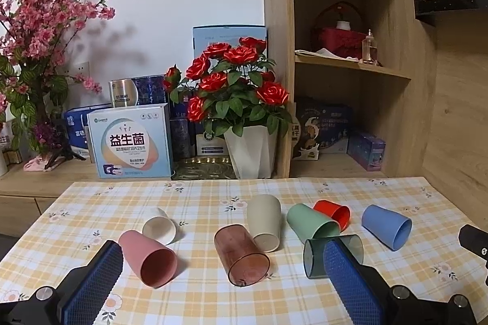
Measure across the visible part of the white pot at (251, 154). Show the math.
Actual size ~ 13.4 cm
Edges: (229, 152), (274, 152)
Size in the image = 274 - 229 = 45 px
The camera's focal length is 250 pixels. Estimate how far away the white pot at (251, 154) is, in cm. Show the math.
Distance = focal length * actual size / size in the image = 250 * 13.4 / 45 = 74.4 cm
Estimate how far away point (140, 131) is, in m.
0.760
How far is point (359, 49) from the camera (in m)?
0.715
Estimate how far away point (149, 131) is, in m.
0.760
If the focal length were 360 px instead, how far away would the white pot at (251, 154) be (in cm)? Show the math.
Distance = focal length * actual size / size in the image = 360 * 13.4 / 45 = 107.2 cm
